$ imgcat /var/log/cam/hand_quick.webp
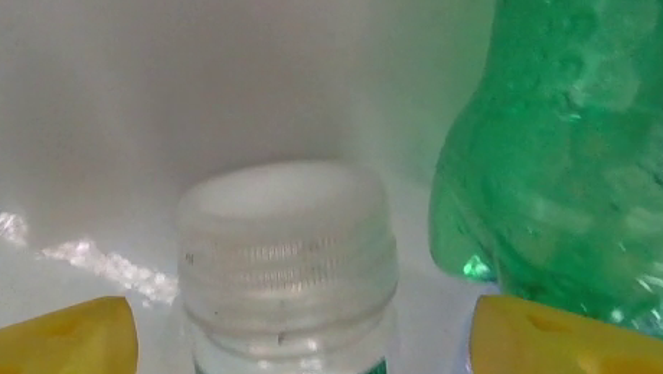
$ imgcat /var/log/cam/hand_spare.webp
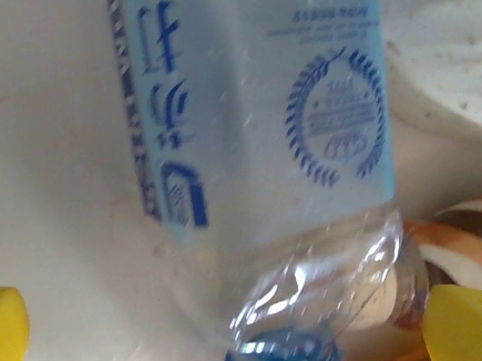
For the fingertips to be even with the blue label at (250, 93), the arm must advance 0.8 centimetres.
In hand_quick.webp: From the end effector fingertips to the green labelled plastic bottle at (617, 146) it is 5.7 centimetres.
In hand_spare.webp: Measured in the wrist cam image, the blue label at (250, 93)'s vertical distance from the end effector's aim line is 4.6 centimetres up.
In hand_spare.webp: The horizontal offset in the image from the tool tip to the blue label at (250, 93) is 0.5 centimetres to the right.
